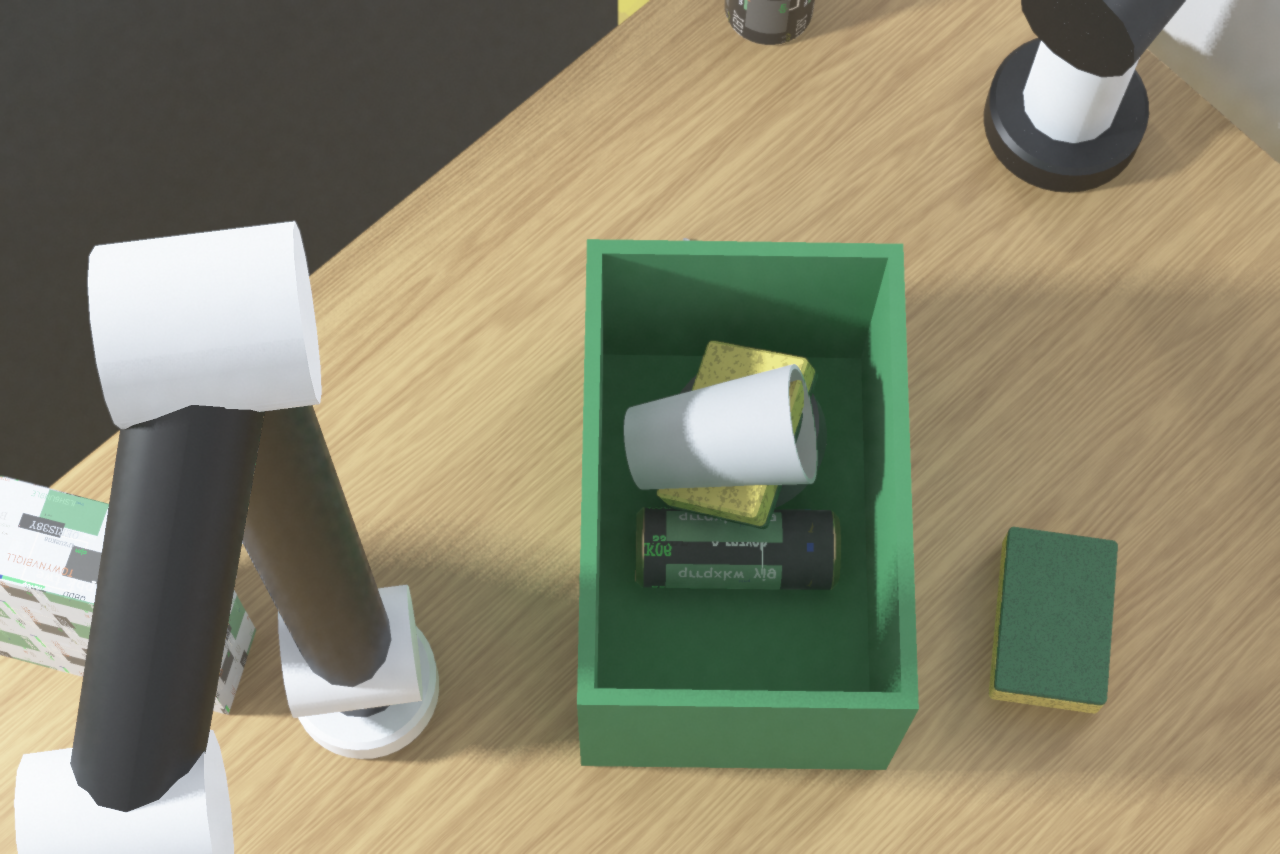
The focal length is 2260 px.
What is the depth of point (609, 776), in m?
1.480
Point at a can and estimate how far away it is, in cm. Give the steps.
Location: (738, 551)
Edges: (636, 547), (840, 550)
Size in pixels = √((840 - 636)² + (550 - 547)²) = 204 px
Actual size ≈ 13.3 cm
Depth = focal length · actual size / size in pixels = 2260 · 13.3 / 204 = 147.3 cm
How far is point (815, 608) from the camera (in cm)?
151.9
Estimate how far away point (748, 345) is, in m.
1.563
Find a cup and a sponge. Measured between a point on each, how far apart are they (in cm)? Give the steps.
Cup: pixel (723, 436), depth ≈ 141.1 cm
Sponge: pixel (1054, 620), depth ≈ 149.1 cm
Gap in the image plane ≈ 25.2 cm
Depth gap = 149.1 - 141.1 = 8.0 cm
Total distance = √(gap in the image plane² + depth gap²) = √(25.2² + 8.0²) = 26.4 cm
